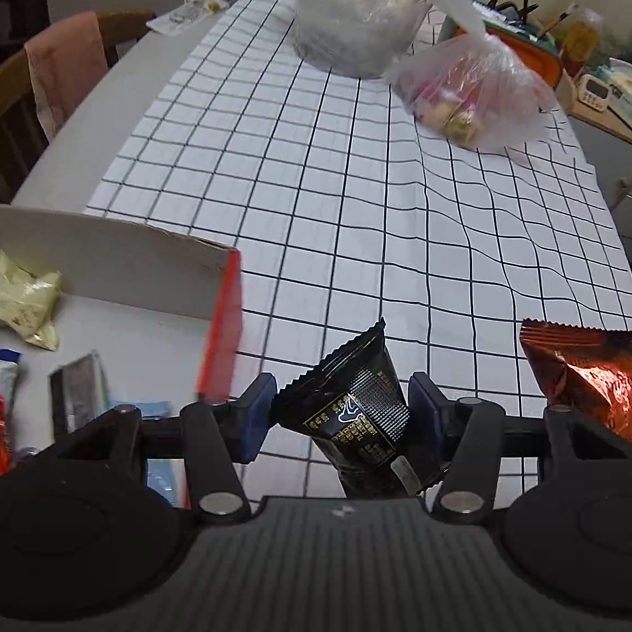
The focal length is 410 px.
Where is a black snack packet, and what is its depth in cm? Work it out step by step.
Pixel: (355, 410)
Edge pixels: (302, 434), (407, 404)
Size in the image = √((407 - 302)² + (434 - 404)²) = 109 px
Real size ≈ 3.7 cm
Distance from the camera = focal length · real size / size in the image = 410 · 3.7 / 109 = 13.9 cm
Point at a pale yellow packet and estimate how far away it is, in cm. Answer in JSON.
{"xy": [23, 300], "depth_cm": 25.2}
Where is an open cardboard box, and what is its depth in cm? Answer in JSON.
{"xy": [89, 253], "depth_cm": 25.9}
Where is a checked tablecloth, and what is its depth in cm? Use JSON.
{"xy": [347, 204], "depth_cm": 42.5}
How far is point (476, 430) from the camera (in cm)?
8.6
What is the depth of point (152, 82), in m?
0.483
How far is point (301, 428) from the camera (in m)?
0.130
